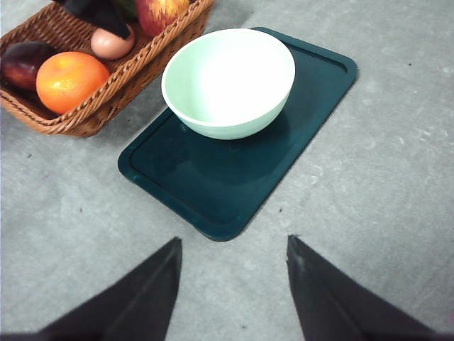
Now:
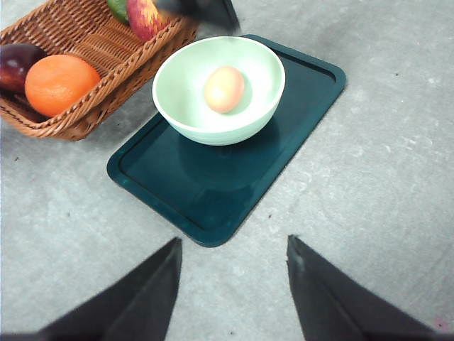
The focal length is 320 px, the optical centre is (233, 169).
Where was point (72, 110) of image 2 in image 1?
[82, 106]
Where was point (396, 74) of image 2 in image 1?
[409, 64]
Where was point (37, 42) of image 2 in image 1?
[48, 40]
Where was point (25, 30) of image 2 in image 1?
[35, 28]
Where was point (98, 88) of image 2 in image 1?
[108, 84]
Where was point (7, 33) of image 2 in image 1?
[18, 32]
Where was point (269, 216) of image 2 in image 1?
[280, 210]
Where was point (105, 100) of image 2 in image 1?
[115, 96]
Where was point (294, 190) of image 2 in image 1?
[305, 184]
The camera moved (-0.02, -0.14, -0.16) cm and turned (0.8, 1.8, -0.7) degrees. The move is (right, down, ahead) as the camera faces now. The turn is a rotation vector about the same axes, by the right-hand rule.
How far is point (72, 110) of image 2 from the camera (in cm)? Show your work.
Match in image 1: (82, 106)
Lens distortion: small
Without the rotation = (82, 106) rotated by (-0.8, -1.8, 0.7) degrees = (71, 108)
Shift in y = 108 - 110 = -2 px, too small to triangulate
Estimated depth ≈ 32.2 cm
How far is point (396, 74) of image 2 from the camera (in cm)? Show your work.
Match in image 1: (409, 64)
Lens distortion: small
Without the rotation = (409, 64) rotated by (-0.8, -1.8, 0.7) degrees = (397, 73)
Shift in x = 397 - 396 = 1 px, too small to triangulate
Estimated depth ≈ 39.1 cm
